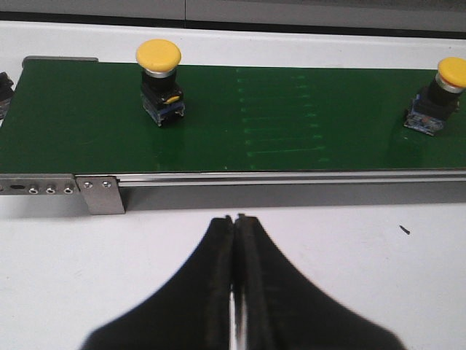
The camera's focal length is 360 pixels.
A grasp on the yellow button at (157, 55) requires a jaw opening of about four centimetres.
From where the picture was taken, the yellow button at (157, 55) is about thirty centimetres away.
